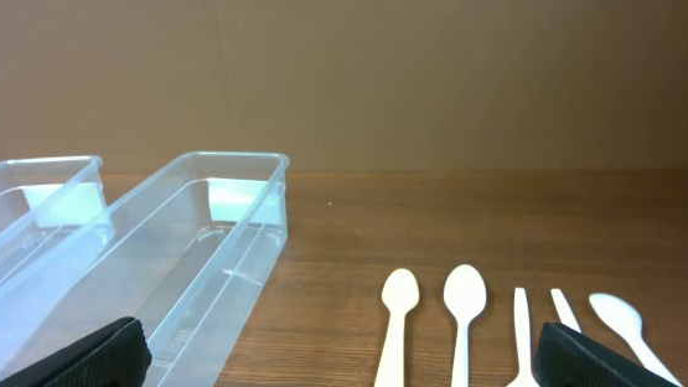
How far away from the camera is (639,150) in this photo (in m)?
0.598

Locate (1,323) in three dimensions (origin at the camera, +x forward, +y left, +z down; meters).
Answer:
(0.284, 0.246, 0.093)

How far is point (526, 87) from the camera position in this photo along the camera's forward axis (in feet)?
1.847

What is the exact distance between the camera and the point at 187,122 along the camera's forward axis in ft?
2.018

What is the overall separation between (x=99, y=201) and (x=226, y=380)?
0.932 ft

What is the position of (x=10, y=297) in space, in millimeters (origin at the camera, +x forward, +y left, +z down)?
(288, 243, 75)

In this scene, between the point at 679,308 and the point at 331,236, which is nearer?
the point at 679,308

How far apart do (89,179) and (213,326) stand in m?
0.265

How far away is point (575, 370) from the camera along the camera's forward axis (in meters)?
0.080

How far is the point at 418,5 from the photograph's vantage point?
51.9 cm

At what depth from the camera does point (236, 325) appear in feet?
1.114

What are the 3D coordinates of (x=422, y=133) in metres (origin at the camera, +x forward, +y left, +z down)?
(0.605, -0.117, -0.090)

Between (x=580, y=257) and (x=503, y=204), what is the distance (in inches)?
4.93

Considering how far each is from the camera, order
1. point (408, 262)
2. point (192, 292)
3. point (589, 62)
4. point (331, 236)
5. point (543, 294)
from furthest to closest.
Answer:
point (589, 62) → point (331, 236) → point (408, 262) → point (543, 294) → point (192, 292)

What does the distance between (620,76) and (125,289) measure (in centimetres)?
66.9

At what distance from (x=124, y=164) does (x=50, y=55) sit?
0.609 ft

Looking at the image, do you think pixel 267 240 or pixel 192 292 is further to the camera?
pixel 267 240

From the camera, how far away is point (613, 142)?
0.594m

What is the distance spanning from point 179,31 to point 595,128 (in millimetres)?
611

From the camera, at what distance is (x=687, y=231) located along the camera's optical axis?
46.4cm

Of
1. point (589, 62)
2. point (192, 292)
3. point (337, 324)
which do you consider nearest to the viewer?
point (192, 292)

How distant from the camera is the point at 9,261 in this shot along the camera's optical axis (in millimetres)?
342

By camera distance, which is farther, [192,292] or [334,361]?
[334,361]
